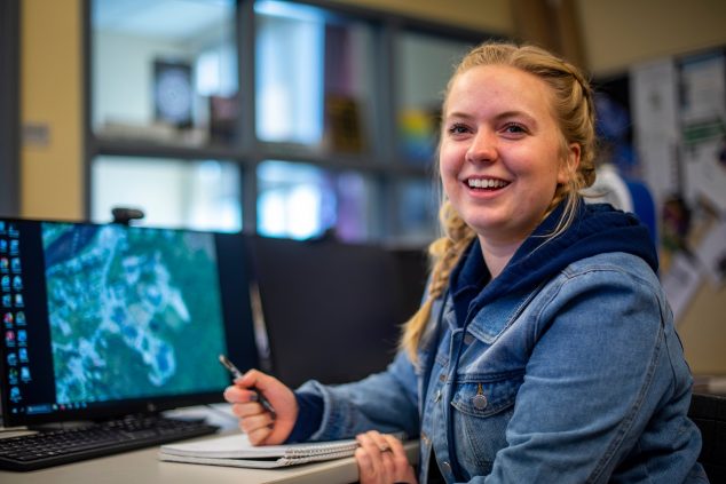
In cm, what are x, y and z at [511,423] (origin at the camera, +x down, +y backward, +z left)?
(25, -110, -21)

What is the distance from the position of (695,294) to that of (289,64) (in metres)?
3.11

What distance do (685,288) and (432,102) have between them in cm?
240

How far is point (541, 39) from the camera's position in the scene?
14.1 ft

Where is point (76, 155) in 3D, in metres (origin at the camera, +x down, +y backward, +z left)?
(-0.32, -2.93, 1.06)

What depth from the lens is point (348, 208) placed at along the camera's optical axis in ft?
14.3

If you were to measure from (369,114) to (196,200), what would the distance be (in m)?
1.88

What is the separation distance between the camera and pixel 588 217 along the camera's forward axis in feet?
4.02

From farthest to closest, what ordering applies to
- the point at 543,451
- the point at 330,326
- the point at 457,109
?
1. the point at 330,326
2. the point at 457,109
3. the point at 543,451

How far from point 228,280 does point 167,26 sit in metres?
4.07

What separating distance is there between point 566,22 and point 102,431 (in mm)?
3597

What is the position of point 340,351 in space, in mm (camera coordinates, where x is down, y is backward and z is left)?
(269, -1936, 55)

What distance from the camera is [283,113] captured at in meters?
4.72

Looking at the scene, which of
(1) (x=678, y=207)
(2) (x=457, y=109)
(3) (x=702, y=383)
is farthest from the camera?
(1) (x=678, y=207)

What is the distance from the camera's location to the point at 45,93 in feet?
9.40

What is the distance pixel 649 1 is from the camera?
402 centimetres

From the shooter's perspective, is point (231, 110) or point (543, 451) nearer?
point (543, 451)

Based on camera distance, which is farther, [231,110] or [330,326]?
[231,110]

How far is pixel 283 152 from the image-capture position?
3572 mm

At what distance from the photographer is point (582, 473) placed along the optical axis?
3.38ft

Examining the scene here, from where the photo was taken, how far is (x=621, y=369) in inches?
41.1

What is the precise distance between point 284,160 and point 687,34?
2.05 metres

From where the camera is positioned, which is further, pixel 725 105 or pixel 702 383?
pixel 725 105
